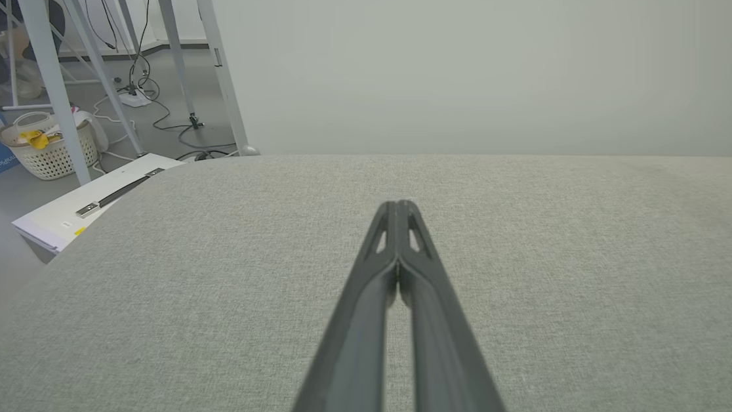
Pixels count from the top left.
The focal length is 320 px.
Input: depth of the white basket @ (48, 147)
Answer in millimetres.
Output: 977
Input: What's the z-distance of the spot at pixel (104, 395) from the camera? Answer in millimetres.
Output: 202
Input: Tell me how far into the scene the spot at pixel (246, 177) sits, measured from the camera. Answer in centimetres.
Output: 39.5
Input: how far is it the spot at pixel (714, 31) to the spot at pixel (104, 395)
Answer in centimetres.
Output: 87.3
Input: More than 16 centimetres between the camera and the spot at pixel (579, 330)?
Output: Yep
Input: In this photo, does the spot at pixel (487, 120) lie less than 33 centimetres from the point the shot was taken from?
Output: Nope
